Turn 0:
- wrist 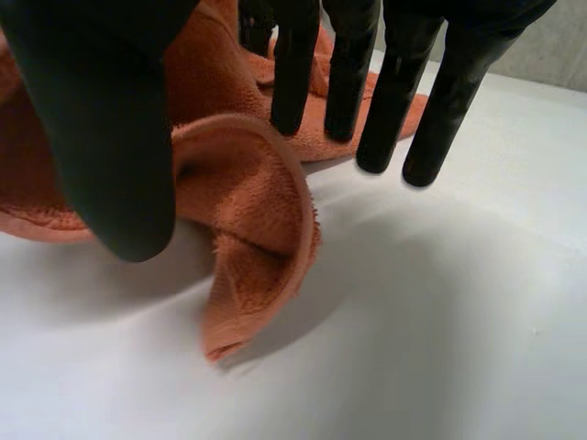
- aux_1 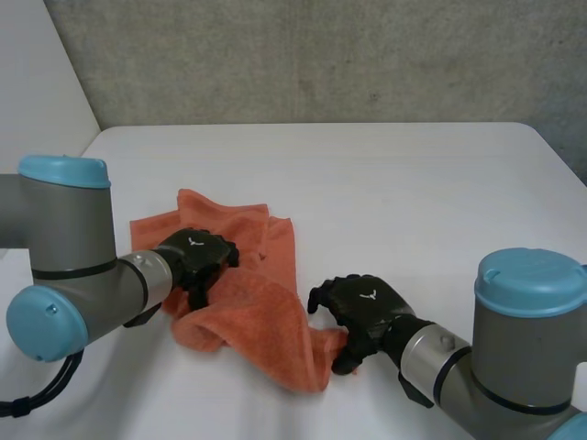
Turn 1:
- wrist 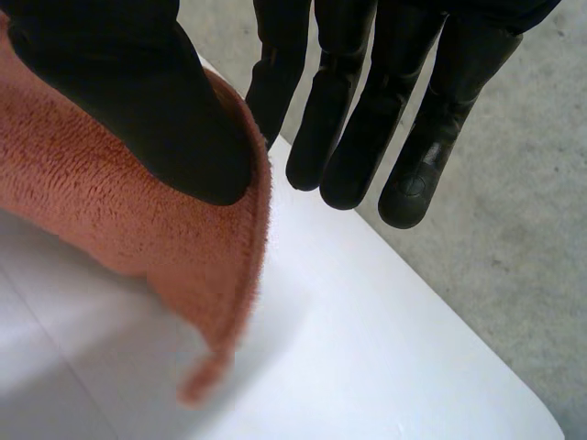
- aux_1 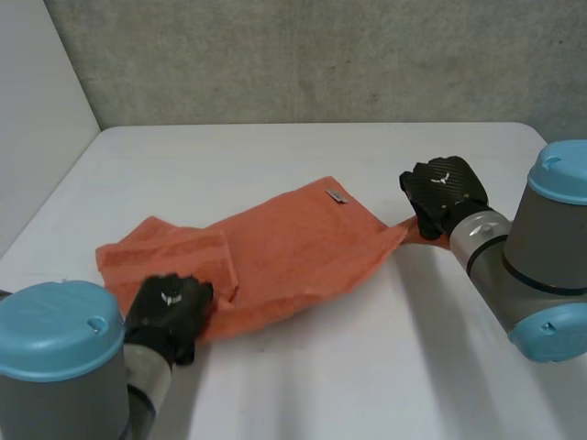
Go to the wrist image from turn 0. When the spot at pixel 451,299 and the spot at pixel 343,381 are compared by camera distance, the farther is the spot at pixel 451,299.
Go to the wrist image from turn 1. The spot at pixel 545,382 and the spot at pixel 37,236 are 715 millimetres apart.
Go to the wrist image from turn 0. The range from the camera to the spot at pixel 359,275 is 214 millimetres.
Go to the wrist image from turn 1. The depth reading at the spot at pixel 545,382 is 575 millimetres.
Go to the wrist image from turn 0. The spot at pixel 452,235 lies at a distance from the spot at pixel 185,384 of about 181 millimetres.
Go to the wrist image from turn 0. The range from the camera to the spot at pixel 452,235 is 235 millimetres.
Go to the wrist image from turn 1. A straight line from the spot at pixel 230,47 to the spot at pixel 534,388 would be 820 millimetres long.
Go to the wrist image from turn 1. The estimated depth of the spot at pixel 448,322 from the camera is 559 millimetres.
